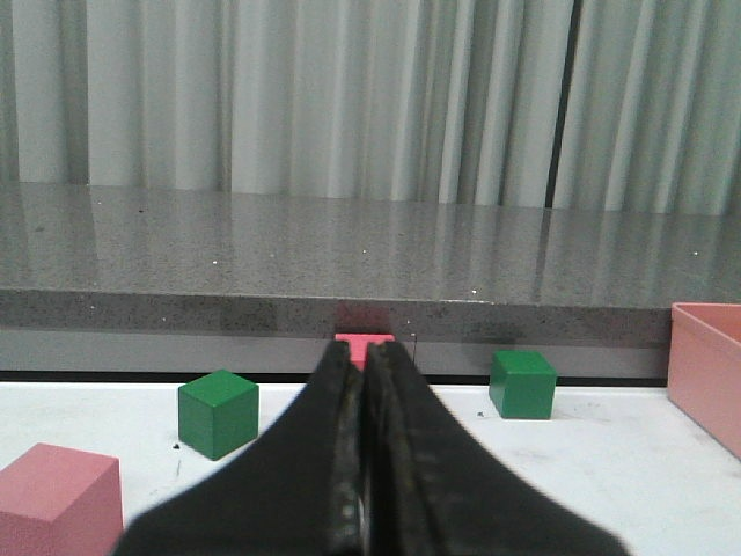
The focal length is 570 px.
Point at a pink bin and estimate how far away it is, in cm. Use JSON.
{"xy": [706, 329], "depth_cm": 53.9}
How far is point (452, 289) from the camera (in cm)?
62.2
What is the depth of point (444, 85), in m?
1.17
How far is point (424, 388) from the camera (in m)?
0.10
